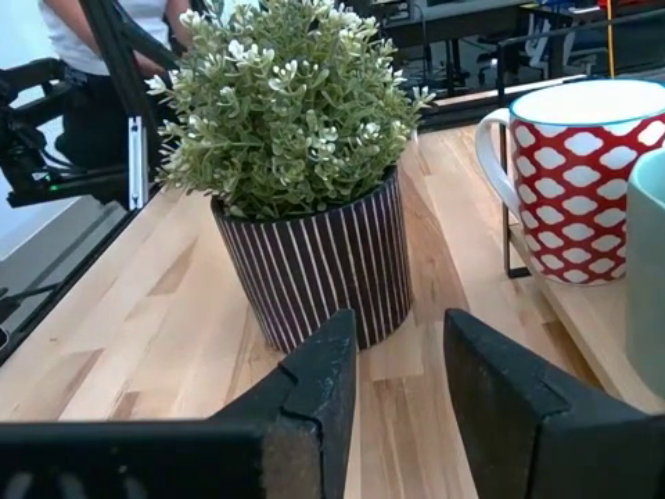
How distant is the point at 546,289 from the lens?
0.284 metres

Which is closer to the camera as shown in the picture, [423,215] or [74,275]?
[423,215]

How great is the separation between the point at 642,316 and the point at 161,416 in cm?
29.9

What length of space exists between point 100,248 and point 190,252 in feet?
0.486

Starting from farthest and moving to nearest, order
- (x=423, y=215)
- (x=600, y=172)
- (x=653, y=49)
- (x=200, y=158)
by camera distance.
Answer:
(x=653, y=49)
(x=423, y=215)
(x=200, y=158)
(x=600, y=172)

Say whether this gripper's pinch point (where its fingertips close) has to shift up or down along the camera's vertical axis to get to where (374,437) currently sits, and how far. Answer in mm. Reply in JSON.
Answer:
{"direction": "down", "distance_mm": 93}

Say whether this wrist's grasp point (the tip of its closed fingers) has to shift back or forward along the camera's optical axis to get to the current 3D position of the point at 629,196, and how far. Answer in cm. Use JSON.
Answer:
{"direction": "forward", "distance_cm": 7.4}

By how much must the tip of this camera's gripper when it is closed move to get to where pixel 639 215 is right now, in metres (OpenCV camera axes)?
(0.111, -0.033, 0.072)

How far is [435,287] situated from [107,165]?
71.7 cm

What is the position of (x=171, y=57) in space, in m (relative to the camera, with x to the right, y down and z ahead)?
(-0.254, -0.304, 0.727)

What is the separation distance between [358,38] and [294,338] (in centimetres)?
20.3

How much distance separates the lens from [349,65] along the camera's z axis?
0.251 metres

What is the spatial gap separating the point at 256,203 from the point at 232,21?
0.334ft

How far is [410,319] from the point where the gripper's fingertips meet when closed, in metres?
0.247

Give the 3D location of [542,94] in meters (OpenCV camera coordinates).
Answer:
(0.128, -0.094, 0.266)

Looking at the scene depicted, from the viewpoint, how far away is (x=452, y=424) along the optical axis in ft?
0.854

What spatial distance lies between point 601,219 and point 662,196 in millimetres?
46

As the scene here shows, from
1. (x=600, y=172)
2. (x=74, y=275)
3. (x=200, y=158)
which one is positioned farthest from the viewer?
(x=74, y=275)

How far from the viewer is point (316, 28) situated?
25.8 cm

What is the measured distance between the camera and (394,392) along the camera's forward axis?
0.954 feet

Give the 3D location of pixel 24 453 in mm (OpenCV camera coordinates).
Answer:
(-24, 16, 36)

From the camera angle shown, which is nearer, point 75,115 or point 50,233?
point 75,115

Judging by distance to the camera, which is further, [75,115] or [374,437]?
[75,115]

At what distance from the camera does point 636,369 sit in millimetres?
213

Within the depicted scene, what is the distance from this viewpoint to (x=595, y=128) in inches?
8.32

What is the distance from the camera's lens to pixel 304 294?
0.977 feet

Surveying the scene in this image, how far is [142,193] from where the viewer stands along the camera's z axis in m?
0.705
